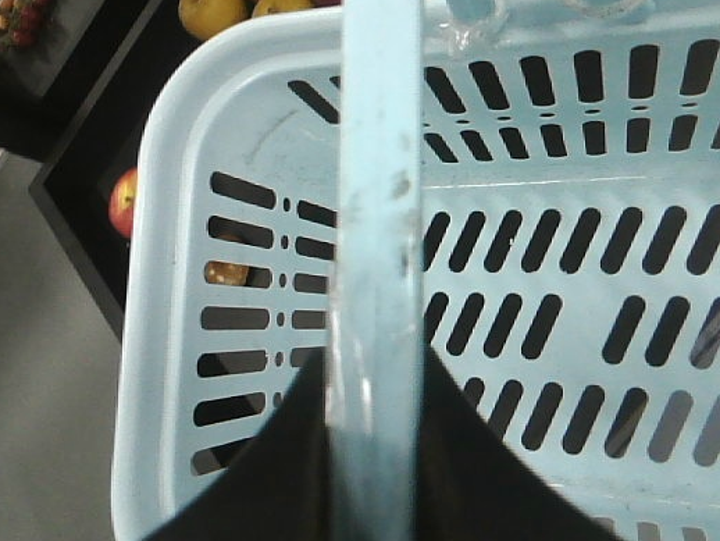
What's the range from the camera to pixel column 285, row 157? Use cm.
29
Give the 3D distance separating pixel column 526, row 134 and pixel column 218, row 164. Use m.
0.13
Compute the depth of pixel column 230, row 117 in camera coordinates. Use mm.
252
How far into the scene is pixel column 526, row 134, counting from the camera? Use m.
0.28
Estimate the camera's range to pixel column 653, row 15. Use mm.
190
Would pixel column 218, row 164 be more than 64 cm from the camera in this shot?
No.
